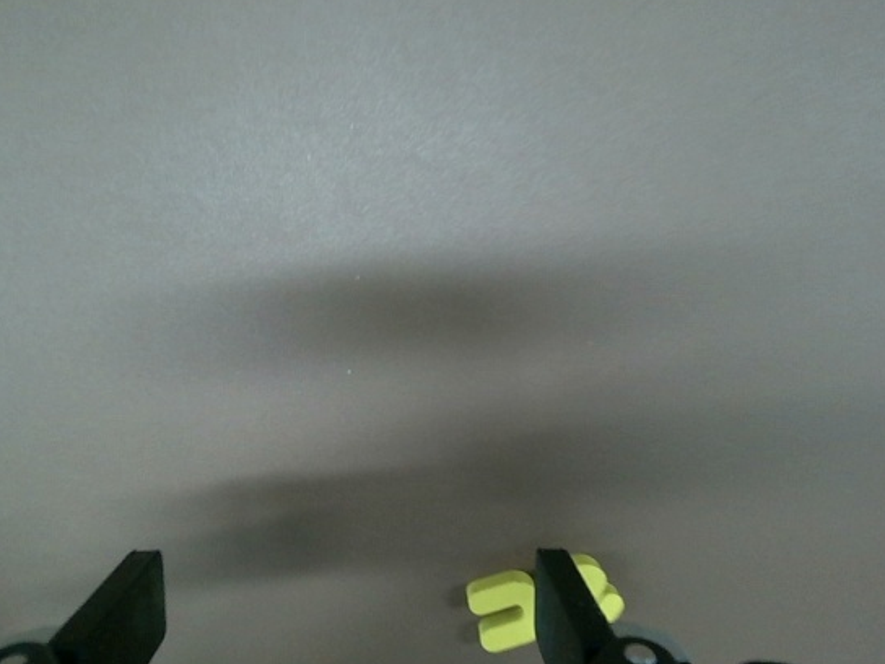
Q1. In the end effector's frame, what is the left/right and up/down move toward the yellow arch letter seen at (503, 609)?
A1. To line the gripper up with the yellow arch letter seen at (503, 609) in its own frame, it should move 4.9 cm to the right and 4.1 cm down.

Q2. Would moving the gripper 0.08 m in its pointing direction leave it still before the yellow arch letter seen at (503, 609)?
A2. No.

